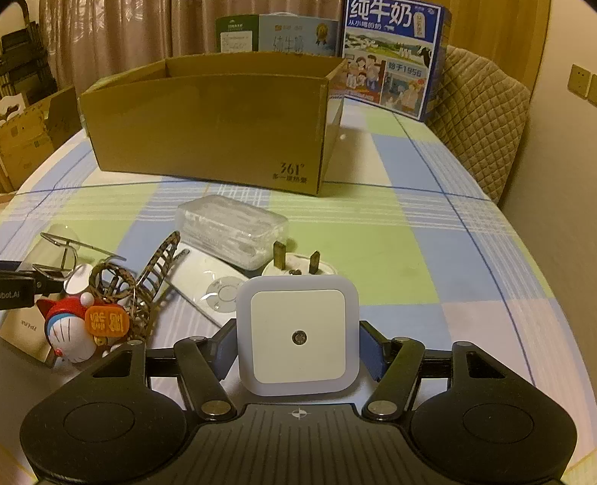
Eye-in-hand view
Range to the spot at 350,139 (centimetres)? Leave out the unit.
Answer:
43.0
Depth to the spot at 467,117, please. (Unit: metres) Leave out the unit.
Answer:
0.619
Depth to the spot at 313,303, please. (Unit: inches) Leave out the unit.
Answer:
5.7
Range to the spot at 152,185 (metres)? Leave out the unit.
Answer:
0.320
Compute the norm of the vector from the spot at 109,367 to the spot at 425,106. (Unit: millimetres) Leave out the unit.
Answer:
651
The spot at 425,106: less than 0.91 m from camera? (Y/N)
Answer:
Y
